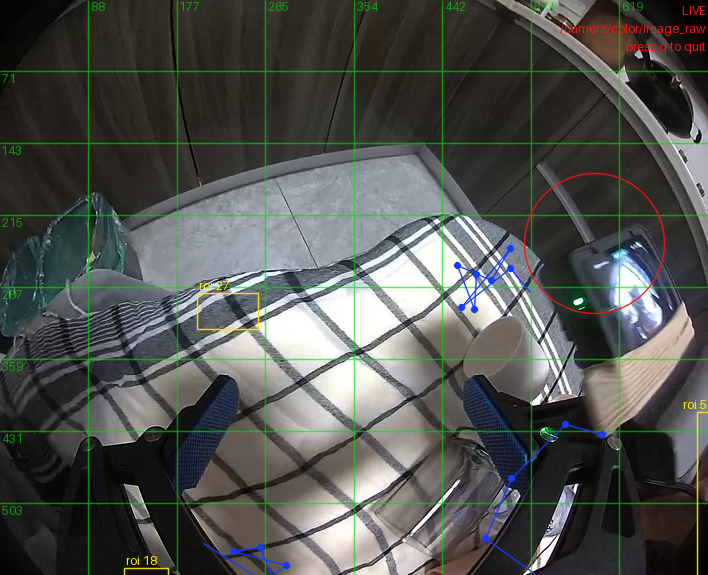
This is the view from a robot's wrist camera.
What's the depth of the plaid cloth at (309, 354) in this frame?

Around 0.210 m

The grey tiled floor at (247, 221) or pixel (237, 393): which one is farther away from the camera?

The grey tiled floor at (247, 221)

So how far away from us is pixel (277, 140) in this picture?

Around 0.660 m

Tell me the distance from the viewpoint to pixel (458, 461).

Around 0.206 m

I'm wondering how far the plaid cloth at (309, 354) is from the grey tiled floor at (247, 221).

Around 0.696 m

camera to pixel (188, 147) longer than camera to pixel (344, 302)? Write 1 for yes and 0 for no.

1

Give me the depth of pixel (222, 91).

Around 0.419 m

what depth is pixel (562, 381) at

Around 0.271 m

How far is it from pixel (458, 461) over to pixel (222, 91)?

Around 0.752 m

